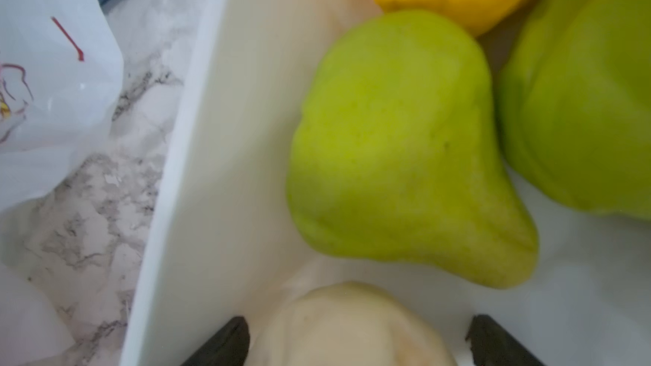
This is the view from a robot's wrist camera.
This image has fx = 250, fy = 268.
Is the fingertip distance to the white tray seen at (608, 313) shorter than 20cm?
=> yes
